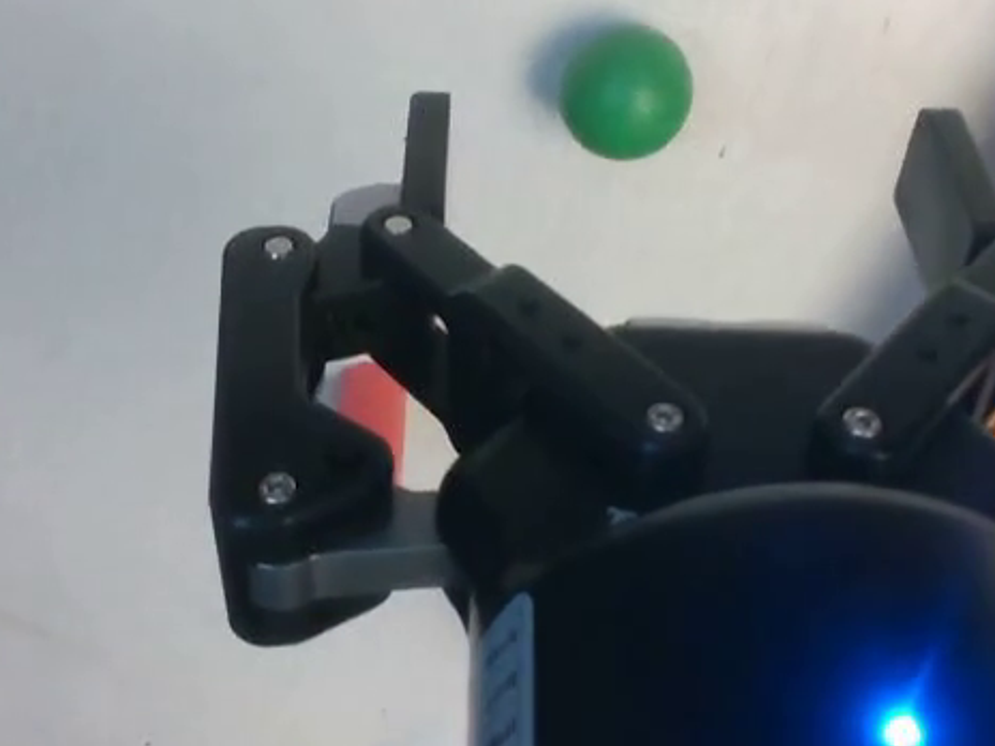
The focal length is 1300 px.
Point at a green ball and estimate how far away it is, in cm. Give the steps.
Pixel: (629, 84)
Endpoints: (560, 92), (691, 92)
Size in pixels = 691 - 560 = 131 px
Real size: about 4.2 cm
Distance = focal length * real size / size in pixels = 1300 * 4.2 / 131 = 41.7 cm
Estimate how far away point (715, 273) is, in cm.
50.5
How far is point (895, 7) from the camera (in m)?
0.436
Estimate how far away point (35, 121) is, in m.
0.466
